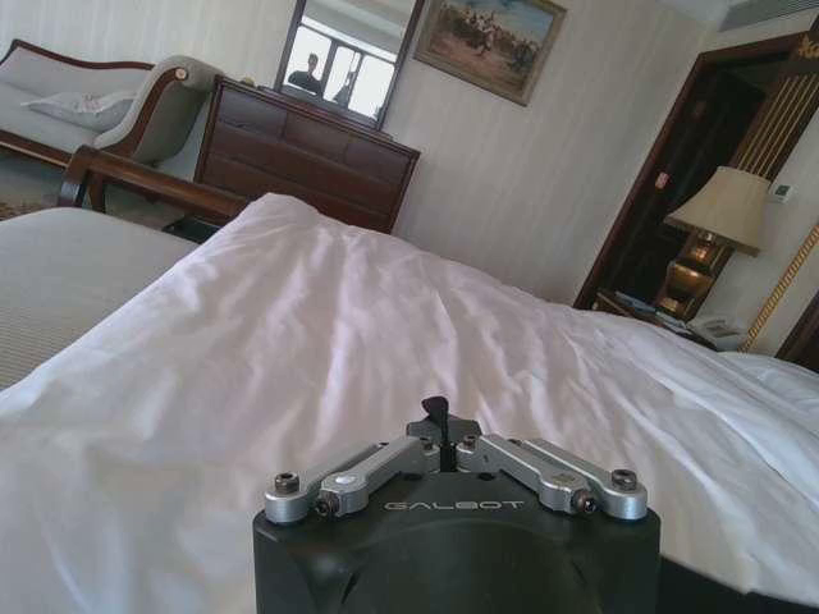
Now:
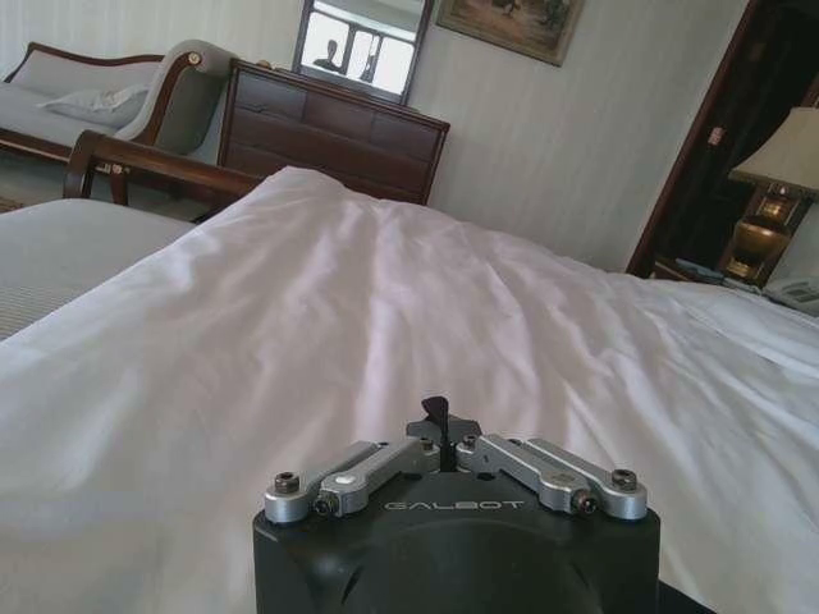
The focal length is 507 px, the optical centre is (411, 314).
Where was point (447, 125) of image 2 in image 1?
[417, 153]
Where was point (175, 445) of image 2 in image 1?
[200, 421]
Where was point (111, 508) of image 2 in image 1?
[168, 454]
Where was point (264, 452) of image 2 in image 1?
[257, 429]
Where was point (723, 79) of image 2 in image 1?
[669, 131]
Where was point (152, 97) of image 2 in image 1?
[137, 107]
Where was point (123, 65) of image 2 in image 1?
[107, 70]
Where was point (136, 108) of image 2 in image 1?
[120, 115]
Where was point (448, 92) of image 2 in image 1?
[421, 121]
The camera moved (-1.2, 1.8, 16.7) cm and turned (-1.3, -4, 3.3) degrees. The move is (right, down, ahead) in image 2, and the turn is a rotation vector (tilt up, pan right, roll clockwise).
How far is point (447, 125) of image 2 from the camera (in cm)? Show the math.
Match in image 1: (417, 153)
Lens distortion: small
Without the rotation = (417, 153) rotated by (1.3, 4, -3.3) degrees = (443, 139)
Shift in y = 139 - 125 = 14 px
Pixels from centre = 139 - 314 = -175 px
Depth = (focal length * move down - pixels from centre * move ahead) / shift = (507 * 1.8 - (-175) * 16.7) / 14 = (912.6 - (-2922.5)) / 14 = 3835.1 / 14 = 273.9 cm
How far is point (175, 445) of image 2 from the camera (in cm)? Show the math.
Match in image 1: (200, 421)
Lens distortion: small
Without the rotation = (200, 421) rotated by (1.3, 4, -3.3) degrees = (247, 417)
Shift in x = 247 - 175 = 72 px
Pixels from centre = 247 - 411 = -164 px
Depth = (focal length * move right - pixels from centre * move ahead) / shift = (507 * (-1.2) - (-164) * 16.7) / 72 = (-608.4 - (-2738.8)) / 72 = 2130.4 / 72 = 29.6 cm
